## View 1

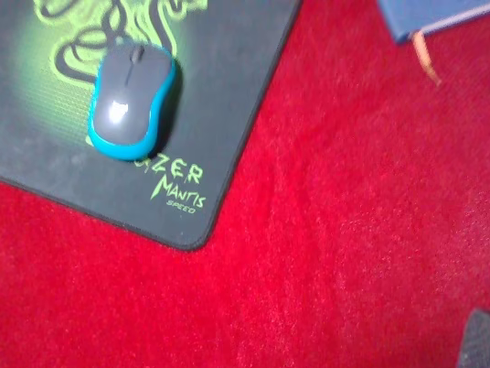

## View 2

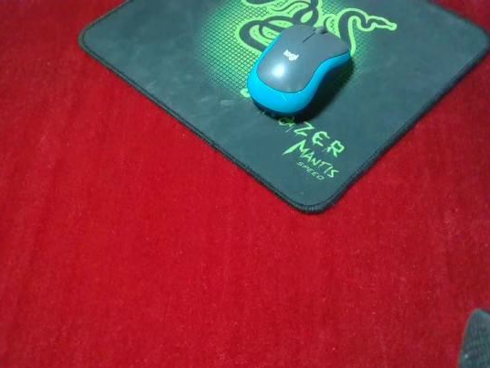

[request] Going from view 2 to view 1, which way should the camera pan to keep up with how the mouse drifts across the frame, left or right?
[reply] Left
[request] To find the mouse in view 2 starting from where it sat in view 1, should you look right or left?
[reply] Right
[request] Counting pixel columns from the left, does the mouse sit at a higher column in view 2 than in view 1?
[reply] Yes
